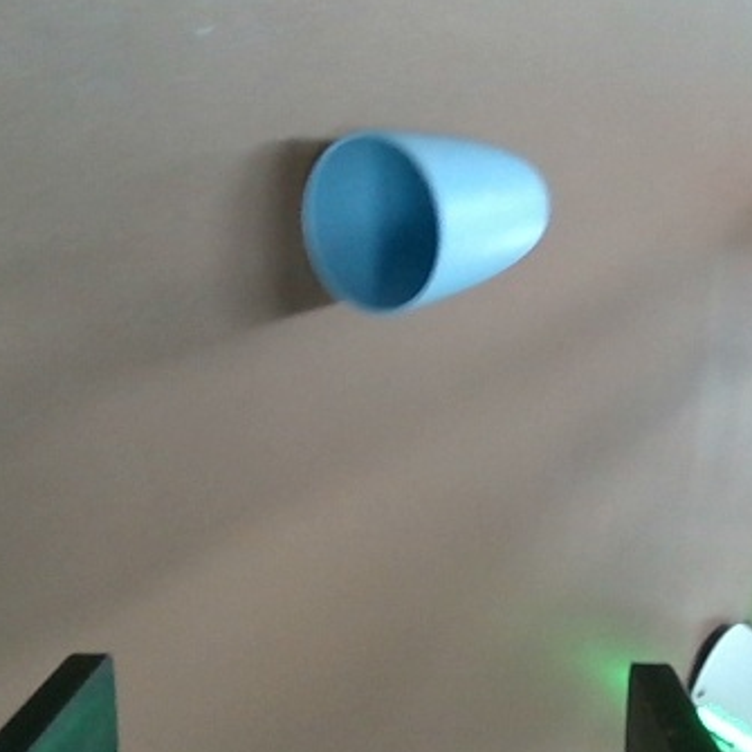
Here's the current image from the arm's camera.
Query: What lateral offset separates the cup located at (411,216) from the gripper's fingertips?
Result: right by 3 mm
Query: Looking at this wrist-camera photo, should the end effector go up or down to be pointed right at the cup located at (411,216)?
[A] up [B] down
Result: A
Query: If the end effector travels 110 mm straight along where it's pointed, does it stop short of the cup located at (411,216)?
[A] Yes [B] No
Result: A
